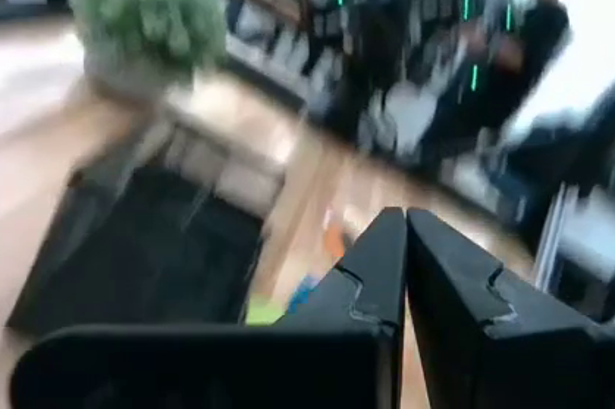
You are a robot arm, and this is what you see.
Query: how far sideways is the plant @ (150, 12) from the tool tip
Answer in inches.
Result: I'd say 8.4 inches to the left.
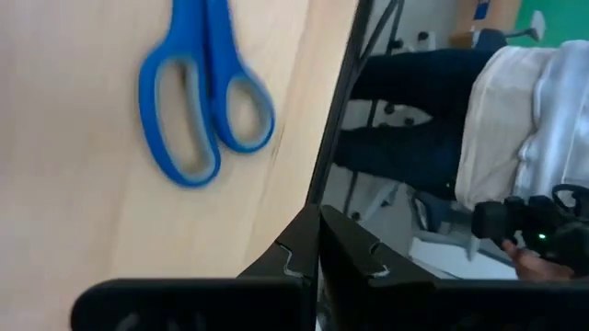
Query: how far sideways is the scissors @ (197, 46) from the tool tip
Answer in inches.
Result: I'd say 2.3 inches to the left.
